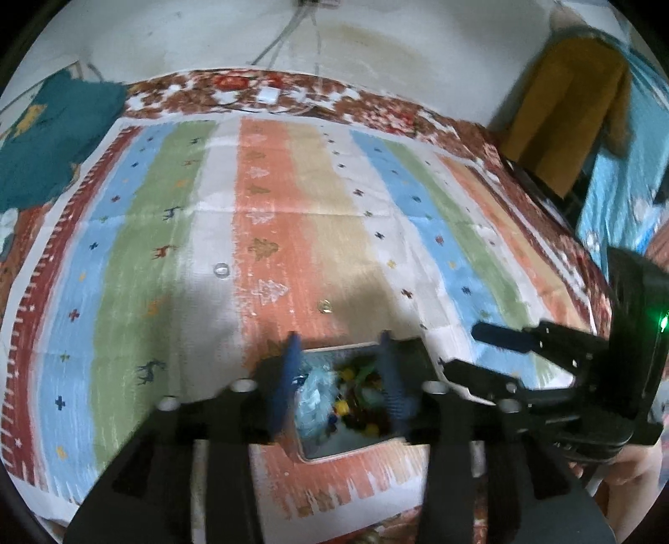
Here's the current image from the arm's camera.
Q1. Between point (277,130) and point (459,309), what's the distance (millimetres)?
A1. 579 mm

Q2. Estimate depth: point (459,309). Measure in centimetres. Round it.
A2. 37 cm

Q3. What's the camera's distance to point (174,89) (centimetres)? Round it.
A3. 56 cm

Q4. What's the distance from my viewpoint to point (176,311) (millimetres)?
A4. 243 mm

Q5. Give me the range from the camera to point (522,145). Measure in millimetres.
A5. 907 mm

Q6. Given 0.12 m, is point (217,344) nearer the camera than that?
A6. no

